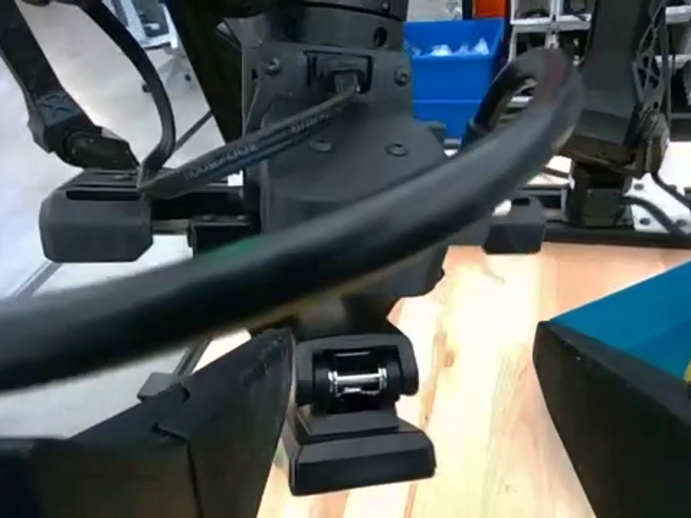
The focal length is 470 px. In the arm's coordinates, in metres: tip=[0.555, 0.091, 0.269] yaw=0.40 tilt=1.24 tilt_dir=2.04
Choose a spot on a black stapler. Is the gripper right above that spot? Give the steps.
Black stapler: at (353, 419)
Where the gripper would land: (417, 368)
Error right in the picture ≈ -0.018 m
Error up in the picture ≈ -0.009 m
Picture right, in the arm's axes = (cos(yaw), sin(yaw)) = (cos(0.40), sin(0.40)) = (0.921, 0.389)
Picture up, in the arm's axes = (-sin(yaw), cos(yaw)) = (-0.389, 0.921)
Move = error right · picture right + error up · picture up = -0.018 · (0.921, 0.389) + (-0.009) · (-0.389, 0.921) = (-0.013, -0.015) m
New position = tip + move = (0.555, 0.091) + (-0.013, -0.015) = (0.542, 0.076) m
Length of the move = √((-0.013)² + (-0.015)²) = 0.01985 m
Lined up (within 0.02 m)? 0.01985 < 0.02, so yes
